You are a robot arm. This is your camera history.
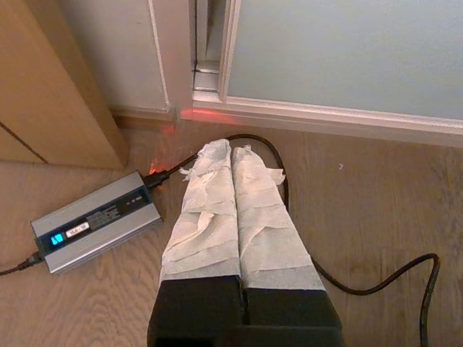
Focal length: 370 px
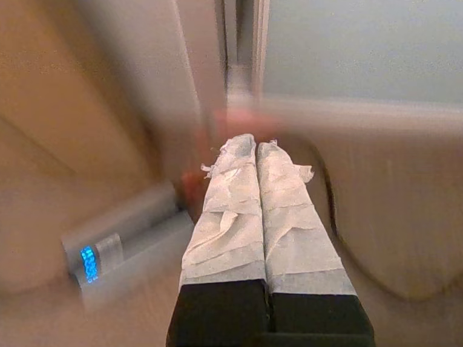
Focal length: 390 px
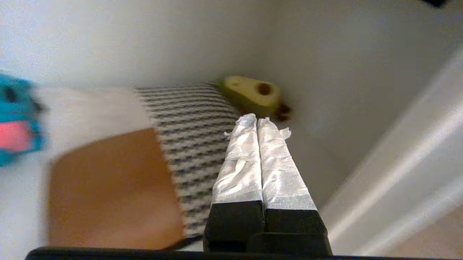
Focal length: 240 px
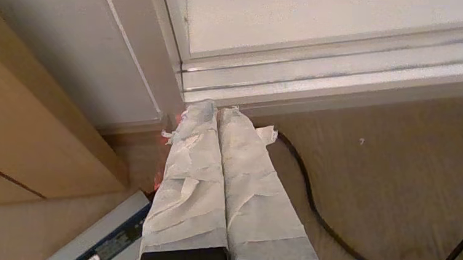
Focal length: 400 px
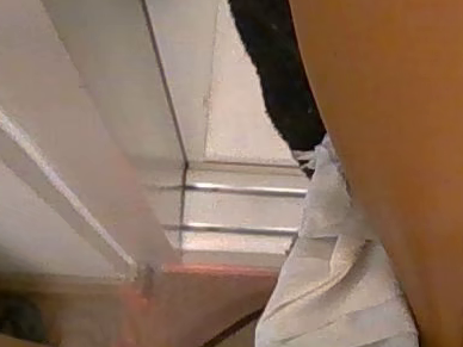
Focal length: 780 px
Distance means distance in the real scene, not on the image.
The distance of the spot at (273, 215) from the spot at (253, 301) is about 0.098m.
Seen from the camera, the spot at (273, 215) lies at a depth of 0.816m.
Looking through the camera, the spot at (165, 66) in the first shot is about 0.586m away.
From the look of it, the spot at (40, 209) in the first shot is 0.664m from the camera.
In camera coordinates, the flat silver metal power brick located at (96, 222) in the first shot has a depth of 0.623m.
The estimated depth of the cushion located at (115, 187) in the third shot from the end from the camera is 0.382m.
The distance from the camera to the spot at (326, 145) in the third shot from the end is 0.738m.
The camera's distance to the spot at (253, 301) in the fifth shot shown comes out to 0.841m.
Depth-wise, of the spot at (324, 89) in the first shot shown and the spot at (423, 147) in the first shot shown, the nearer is the spot at (324, 89) in the first shot shown.
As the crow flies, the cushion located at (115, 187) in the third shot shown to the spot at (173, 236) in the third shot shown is 0.123m.
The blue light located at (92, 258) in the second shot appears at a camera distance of 0.625m.
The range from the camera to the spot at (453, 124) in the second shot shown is 0.749m.
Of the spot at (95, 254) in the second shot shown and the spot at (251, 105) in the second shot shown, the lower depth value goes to the spot at (95, 254) in the second shot shown.
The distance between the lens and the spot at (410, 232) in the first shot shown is 0.736m.
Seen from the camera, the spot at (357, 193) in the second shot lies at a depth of 0.728m.
